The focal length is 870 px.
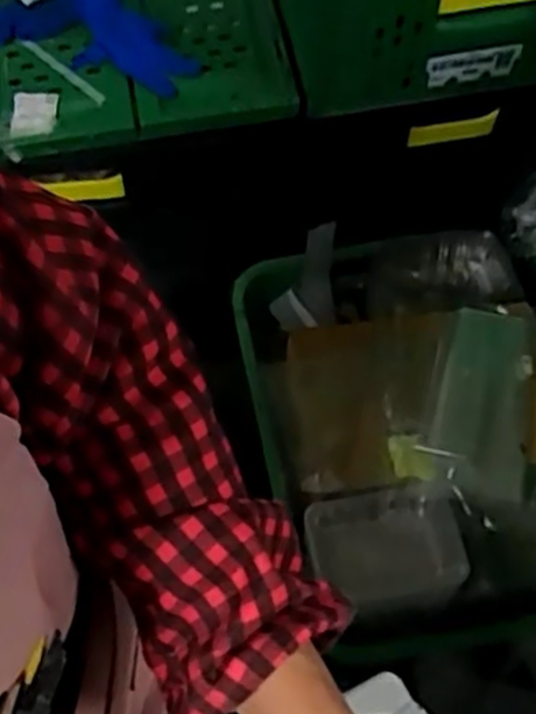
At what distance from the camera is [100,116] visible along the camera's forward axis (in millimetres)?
963

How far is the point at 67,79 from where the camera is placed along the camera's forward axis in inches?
38.08

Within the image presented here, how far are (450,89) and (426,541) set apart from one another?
19.35 inches

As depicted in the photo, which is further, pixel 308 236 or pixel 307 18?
pixel 308 236

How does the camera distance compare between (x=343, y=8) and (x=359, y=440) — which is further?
(x=359, y=440)

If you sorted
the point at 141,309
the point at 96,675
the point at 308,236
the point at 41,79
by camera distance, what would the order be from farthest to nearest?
the point at 308,236 → the point at 41,79 → the point at 96,675 → the point at 141,309

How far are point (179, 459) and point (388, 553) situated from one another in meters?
0.621

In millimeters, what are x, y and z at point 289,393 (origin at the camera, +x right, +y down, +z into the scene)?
(25, 42, 1010)

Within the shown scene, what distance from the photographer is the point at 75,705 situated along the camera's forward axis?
44.0 centimetres

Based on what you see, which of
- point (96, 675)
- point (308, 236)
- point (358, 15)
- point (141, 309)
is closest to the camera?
point (141, 309)

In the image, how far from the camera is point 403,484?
974mm

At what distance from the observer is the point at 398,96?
0.929 metres

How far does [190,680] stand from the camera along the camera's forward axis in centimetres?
39.0

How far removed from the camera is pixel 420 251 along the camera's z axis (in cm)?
115.1

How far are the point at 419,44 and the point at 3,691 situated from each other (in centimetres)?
76.0

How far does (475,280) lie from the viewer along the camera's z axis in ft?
3.771

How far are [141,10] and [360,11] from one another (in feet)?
0.948

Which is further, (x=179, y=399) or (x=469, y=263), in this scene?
(x=469, y=263)

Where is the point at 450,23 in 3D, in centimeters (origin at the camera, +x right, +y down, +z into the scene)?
(17.8, -32.6, 86.3)

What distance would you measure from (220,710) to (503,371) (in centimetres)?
70.5

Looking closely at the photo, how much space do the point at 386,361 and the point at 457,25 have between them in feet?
1.197

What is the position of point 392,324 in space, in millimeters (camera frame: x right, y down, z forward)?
(145, -37, 1031)

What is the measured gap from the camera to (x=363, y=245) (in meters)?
1.151
